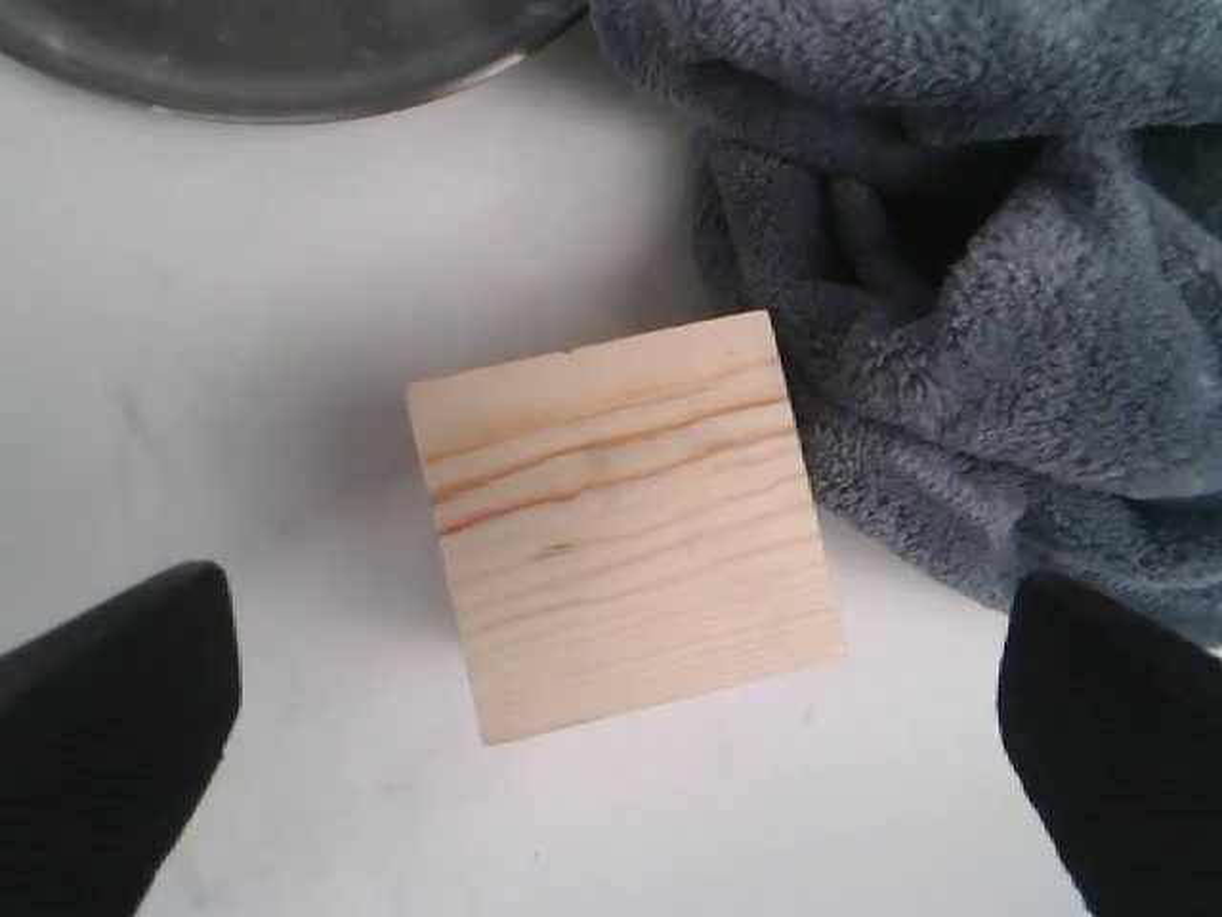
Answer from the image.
Please report the distance between the lens and the cube.
1: 365 mm
2: 193 mm
3: 693 mm
4: 102 mm
2: 193 mm
Give me the width of the cube, please.
1: 77 mm
2: 41 mm
1: 77 mm
